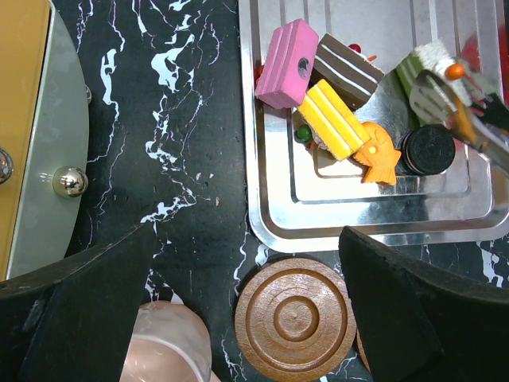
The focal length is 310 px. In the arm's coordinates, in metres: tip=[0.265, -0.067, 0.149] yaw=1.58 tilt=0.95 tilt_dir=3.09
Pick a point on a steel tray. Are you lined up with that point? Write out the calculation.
Steel tray: pixel (270, 228)
Where the gripper would land if lowered straight down: (236, 225)
Gap right in the picture ≈ 0.031 m
Gap up in the picture ≈ -0.003 m
Picture right, in the arm's axes = (cos(yaw), sin(yaw)) = (cos(1.58), sin(1.58)) = (-0.009, 1.000)
Picture up, in the arm's axes = (-sin(yaw), cos(yaw)) = (-1.000, -0.009)
Move = gap right * picture right + gap up * picture up = 0.031 * (-0.009, 1.000) + (-0.003) * (-1.000, -0.009) = (0.003, 0.031) m
Goal = tip + move = (0.265, -0.067) + (0.003, 0.031) = (0.268, -0.036) m
Length of the move = sqrt(0.003^2 + 0.031^2) = 0.031 m
Lined up (within 0.02 m)? 0.031 >= 0.02, so no
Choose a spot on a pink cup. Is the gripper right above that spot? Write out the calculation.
Pink cup: pixel (167, 350)
Where the gripper would land if lowered straight down: (236, 225)
Gap right in the picture ≈ -0.045 m
Gap up in the picture ≈ -0.075 m
Picture right, in the arm's axes = (cos(yaw), sin(yaw)) = (cos(1.58), sin(1.58)) = (-0.009, 1.000)
Picture up, in the arm's axes = (-sin(yaw), cos(yaw)) = (-1.000, -0.009)
Move = gap right * picture right + gap up * picture up = -0.045 * (-0.009, 1.000) + (-0.075) * (-1.000, -0.009) = (0.075, -0.044) m
Goal = tip + move = (0.265, -0.067) + (0.075, -0.044) = (0.340, -0.111) m
Length of the move = sqrt(0.075^2 + (-0.044)^2) = 0.087 m
Lined up (within 0.02 m)? 0.087 >= 0.02, so no
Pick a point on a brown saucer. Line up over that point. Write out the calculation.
Brown saucer: pixel (294, 317)
Where the gripper would land if lowered straight down: (236, 225)
Gap right in the picture ≈ 0.052 m
Gap up in the picture ≈ -0.082 m
Picture right, in the arm's axes = (cos(yaw), sin(yaw)) = (cos(1.58), sin(1.58)) = (-0.009, 1.000)
Picture up, in the arm's axes = (-sin(yaw), cos(yaw)) = (-1.000, -0.009)
Move = gap right * picture right + gap up * picture up = 0.052 * (-0.009, 1.000) + (-0.082) * (-1.000, -0.009) = (0.082, 0.053) m
Goal = tip + move = (0.265, -0.067) + (0.082, 0.053) = (0.347, -0.014) m
Length of the move = sqrt(0.082^2 + 0.053^2) = 0.098 m
Lined up to begin with (within 0.02 m)? 0.098 >= 0.02, so no
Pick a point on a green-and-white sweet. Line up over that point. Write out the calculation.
Green-and-white sweet: pixel (421, 59)
Where the gripper would land if lowered straight down: (236, 225)
Gap right in the picture ≈ 0.156 m
Gap up in the picture ≈ 0.141 m
Picture right, in the arm's axes = (cos(yaw), sin(yaw)) = (cos(1.58), sin(1.58)) = (-0.009, 1.000)
Picture up, in the arm's axes = (-sin(yaw), cos(yaw)) = (-1.000, -0.009)
Move = gap right * picture right + gap up * picture up = 0.156 * (-0.009, 1.000) + 0.141 * (-1.000, -0.009) = (-0.142, 0.155) m
Goal = tip + move = (0.265, -0.067) + (-0.142, 0.155) = (0.123, 0.088) m
Length of the move = sqrt((-0.142)^2 + 0.155^2) = 0.210 m
Lined up to begin with (within 0.02 m)? 0.210 >= 0.02, so no
